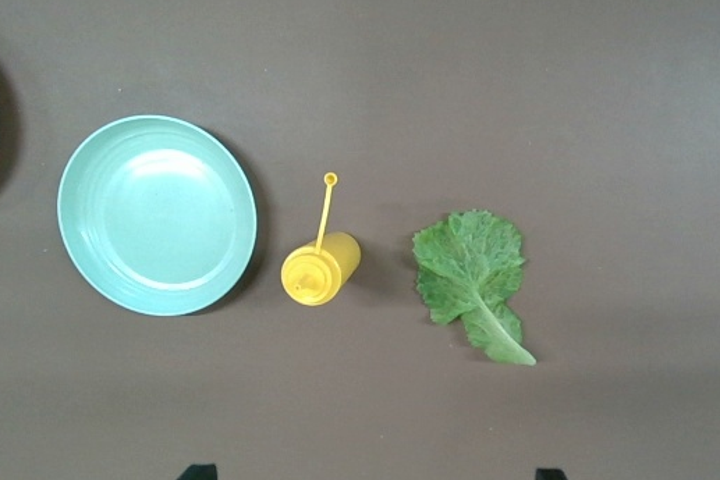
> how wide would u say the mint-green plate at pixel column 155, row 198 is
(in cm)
approximately 19.7 centimeters
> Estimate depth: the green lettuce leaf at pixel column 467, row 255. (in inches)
approximately 21.4 inches
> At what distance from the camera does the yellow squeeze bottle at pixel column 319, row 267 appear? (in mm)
approximately 411 millimeters
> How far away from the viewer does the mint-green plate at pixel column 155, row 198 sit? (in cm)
approximately 54.7 centimeters
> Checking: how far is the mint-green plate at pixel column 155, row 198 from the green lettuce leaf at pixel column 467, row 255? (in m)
approximately 0.323 meters
